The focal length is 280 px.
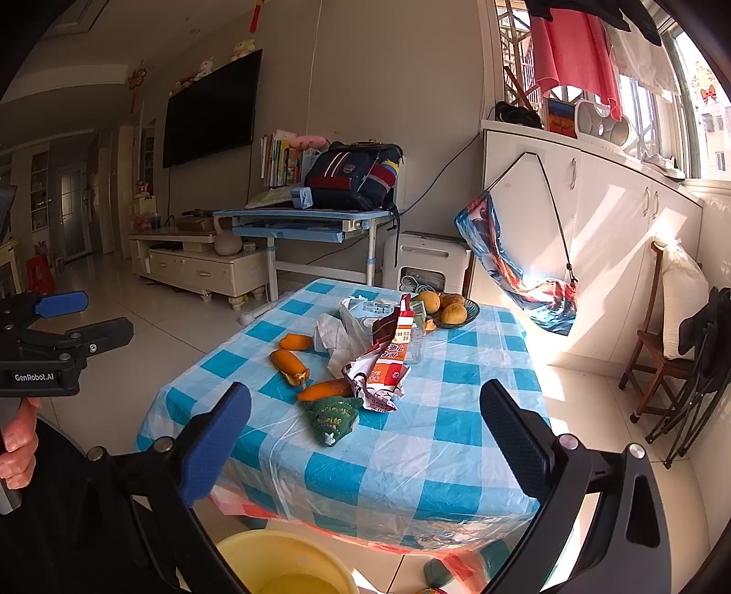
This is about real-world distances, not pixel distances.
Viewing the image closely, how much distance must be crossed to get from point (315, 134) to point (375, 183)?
0.724 meters

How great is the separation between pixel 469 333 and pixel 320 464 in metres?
0.368

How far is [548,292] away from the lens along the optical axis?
937 millimetres

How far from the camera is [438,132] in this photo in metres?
1.123

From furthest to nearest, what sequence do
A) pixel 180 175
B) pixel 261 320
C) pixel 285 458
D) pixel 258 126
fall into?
pixel 180 175 → pixel 258 126 → pixel 261 320 → pixel 285 458

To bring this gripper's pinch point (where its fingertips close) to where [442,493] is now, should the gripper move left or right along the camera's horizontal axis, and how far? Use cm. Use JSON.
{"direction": "right", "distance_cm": 6.7}

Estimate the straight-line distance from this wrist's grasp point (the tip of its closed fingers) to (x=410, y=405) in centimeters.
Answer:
21.9

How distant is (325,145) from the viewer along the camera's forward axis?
132.1cm

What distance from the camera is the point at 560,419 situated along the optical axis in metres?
0.796

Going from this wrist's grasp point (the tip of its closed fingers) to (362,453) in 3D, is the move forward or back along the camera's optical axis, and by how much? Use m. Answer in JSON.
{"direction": "forward", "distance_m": 0.124}

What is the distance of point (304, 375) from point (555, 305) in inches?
40.35

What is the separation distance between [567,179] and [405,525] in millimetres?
1170

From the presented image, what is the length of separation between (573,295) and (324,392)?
1057 millimetres

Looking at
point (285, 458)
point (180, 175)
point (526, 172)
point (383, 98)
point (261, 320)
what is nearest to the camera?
point (285, 458)

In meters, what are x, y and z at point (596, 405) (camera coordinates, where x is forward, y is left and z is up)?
(0.823, -0.969, -0.417)

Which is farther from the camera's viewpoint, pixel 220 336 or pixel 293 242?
pixel 293 242

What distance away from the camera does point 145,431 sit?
12.19 inches

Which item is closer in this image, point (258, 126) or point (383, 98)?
point (383, 98)

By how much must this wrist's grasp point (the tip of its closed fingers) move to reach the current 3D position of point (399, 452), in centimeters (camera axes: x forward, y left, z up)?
(12.6, -3.3, -11.0)

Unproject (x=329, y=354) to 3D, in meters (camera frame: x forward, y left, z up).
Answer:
(0.392, 0.051, -0.068)

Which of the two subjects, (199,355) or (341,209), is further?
(199,355)

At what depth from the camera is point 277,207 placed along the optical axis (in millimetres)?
1117

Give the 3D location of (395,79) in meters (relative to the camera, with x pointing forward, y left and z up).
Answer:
(1.077, -0.151, 1.149)

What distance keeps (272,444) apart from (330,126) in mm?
1536

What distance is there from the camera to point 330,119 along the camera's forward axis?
1.283m

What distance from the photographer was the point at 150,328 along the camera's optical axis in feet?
4.098

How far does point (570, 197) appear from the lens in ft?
2.659
